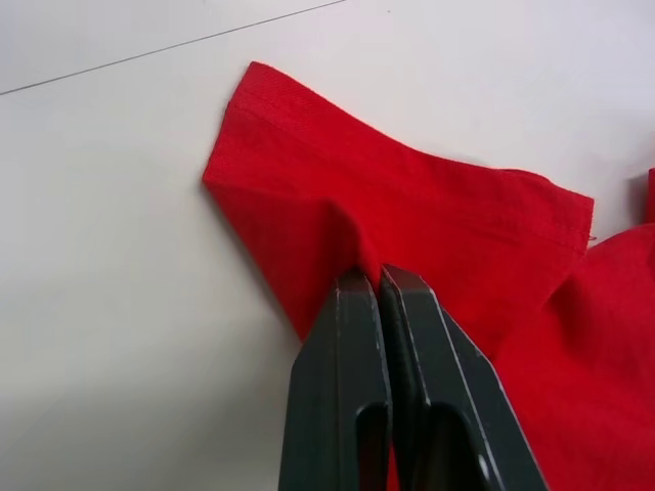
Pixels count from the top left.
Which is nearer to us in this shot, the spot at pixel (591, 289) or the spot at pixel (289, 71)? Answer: It looks like the spot at pixel (591, 289) is nearer.
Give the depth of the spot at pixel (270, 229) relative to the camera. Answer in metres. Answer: Looks like 0.109 m.
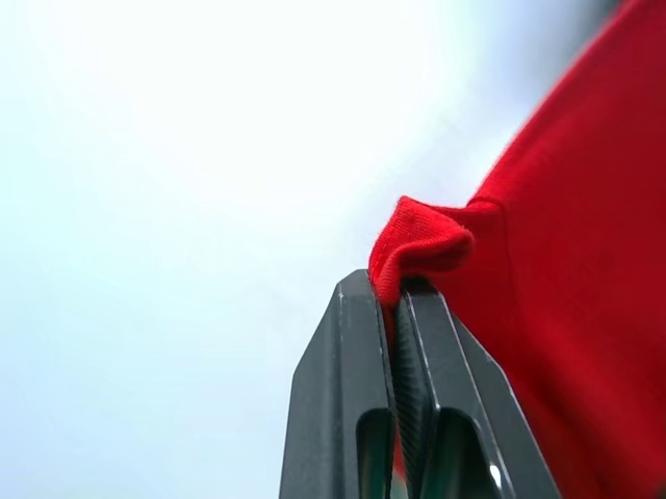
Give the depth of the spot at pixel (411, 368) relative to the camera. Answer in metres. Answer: Looks like 0.068 m.
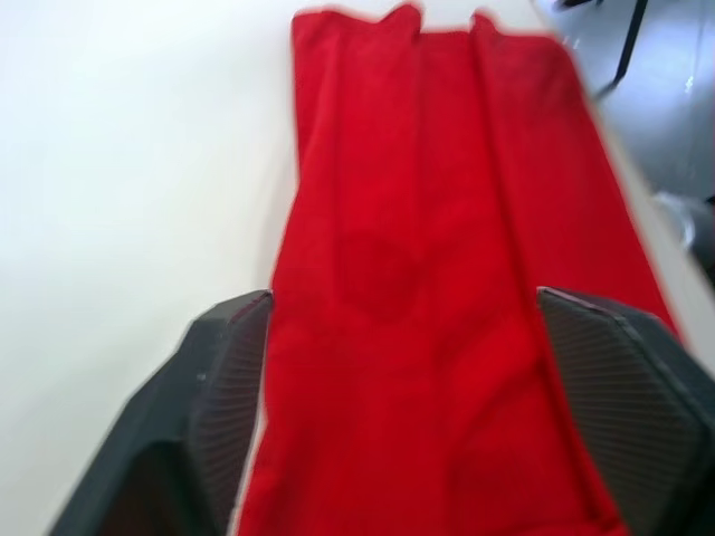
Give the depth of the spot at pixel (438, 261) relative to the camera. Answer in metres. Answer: Looks like 0.200 m.
